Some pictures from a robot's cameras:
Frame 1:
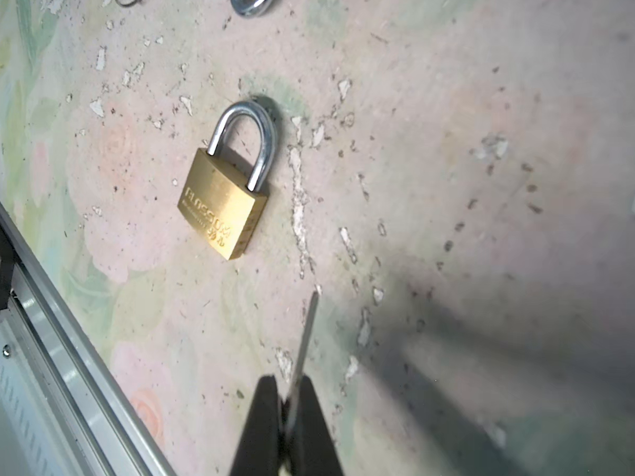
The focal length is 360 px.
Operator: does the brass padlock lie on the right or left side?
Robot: Left
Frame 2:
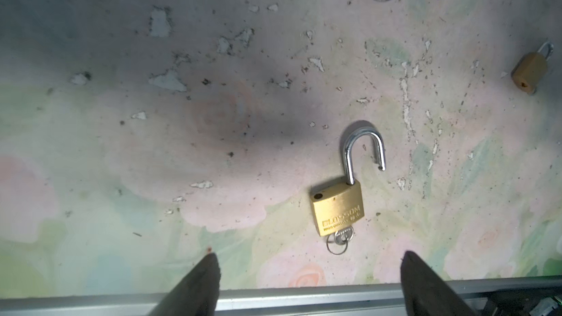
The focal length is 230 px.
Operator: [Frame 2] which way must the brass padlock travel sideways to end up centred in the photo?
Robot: Left
